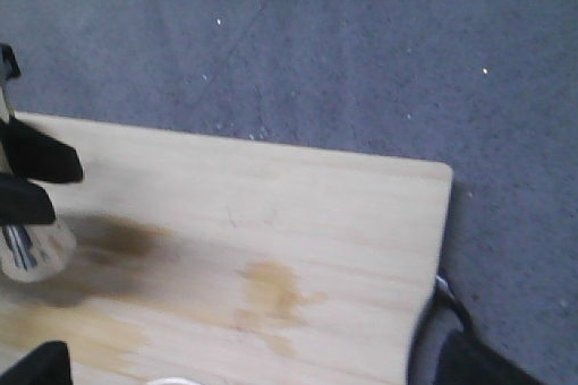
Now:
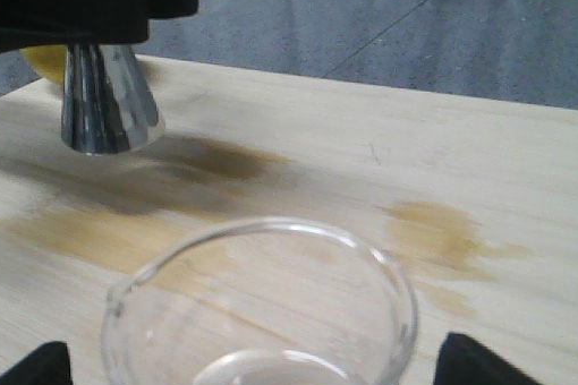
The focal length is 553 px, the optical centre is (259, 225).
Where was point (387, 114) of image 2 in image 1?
[238, 173]
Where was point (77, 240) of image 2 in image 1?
[31, 336]
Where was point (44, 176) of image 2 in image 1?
out of view
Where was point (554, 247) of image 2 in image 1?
[341, 290]
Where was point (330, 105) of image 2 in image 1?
[196, 166]
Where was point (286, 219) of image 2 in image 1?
[176, 291]
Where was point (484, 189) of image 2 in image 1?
[303, 244]
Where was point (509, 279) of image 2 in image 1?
[314, 321]
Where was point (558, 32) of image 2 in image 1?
[370, 39]
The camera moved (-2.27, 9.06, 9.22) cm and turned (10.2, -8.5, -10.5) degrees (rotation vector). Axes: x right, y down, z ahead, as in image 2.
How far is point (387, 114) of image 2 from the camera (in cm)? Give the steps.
In image 1: (238, 173)
Lens distortion: small
Without the rotation = (238, 173) rotated by (-10.2, 8.5, 10.5) degrees = (321, 276)
Disparity in y = 276 - 114 = 162 px
Pixels from centre = 276 - 225 = 51 px
Depth = (focal length × move down - pixels from centre × move ahead) / disparity = (553 × 9.06 - 51 × 9.22) / 162 = (5010.18 - 470.22) / 162 = 4539.96 / 162 = 28.0 cm
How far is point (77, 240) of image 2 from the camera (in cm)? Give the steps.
In image 1: (31, 336)
Lens distortion: small
Without the rotation = (31, 336) rotated by (-10.2, 8.5, 10.5) degrees = (89, 397)
Disparity in y = 397 - 240 = 157 px
Pixels from centre = 397 - 225 = 172 px
Depth = (focal length × move down - pixels from centre × move ahead) / disparity = (553 × 9.06 - 172 × 9.22) / 157 = (5010.18 - 1585.84) / 157 = 3424.34 / 157 = 21.8 cm
